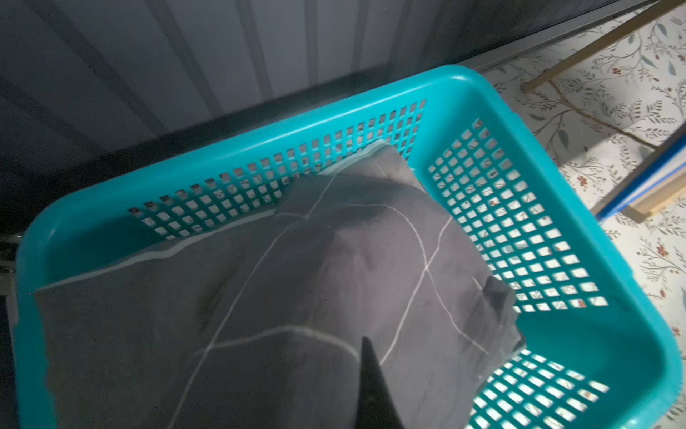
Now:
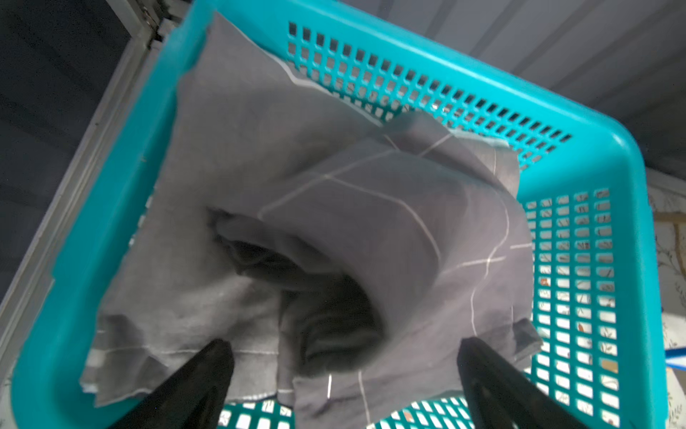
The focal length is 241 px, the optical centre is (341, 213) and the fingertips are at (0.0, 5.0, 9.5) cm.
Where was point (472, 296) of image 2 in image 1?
[440, 300]
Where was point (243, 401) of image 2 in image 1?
out of view
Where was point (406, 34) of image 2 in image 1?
[233, 142]
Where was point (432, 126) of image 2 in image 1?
[311, 183]
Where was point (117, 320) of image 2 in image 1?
out of view
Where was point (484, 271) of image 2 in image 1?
[430, 279]
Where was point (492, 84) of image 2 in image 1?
[334, 118]
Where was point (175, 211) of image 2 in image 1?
out of view
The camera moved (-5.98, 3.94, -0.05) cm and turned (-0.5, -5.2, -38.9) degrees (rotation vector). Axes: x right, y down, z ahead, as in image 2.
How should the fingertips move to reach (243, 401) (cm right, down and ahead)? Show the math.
Same point in image 1: out of view, so can't triangulate
Estimated depth ≈ 12.0 cm
Right of the camera ≈ -4.9 cm
Down from the camera ≈ 8.8 cm
From the fingertips = (right, down, depth) − fingertips = (-4.9, 8.8, 12.0) − (0.0, 5.0, 9.5) = (-4.9, 3.8, 2.5) cm
Between the fingers? no
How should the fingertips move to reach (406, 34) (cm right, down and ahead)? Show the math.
Same point in image 1: (233, 142)
Lens distortion: small
Without the rotation = (233, 142) rotated by (0.5, 5.2, 38.9) degrees = (323, 98)
Disparity in x = 323 − 406 = -83 px
Pixels from centre = 323 − 341 = -18 px
Depth = (focal length × move right − pixels from centre × move ahead) / disparity = (241 × (-5.98) − (-18) × (-0.05)) / (-83) = (-1441.18 − 0.9) / (-83) = -1442.08 / (-83) = 17.4 cm
Right of the camera ≈ 4.7 cm
Down from the camera ≈ -12.2 cm
From the fingertips = (right, down, depth) − fingertips = (4.7, -12.2, 17.4) − (0.0, 5.0, 9.5) = (4.7, -17.2, 7.9) cm
Between the fingers? no
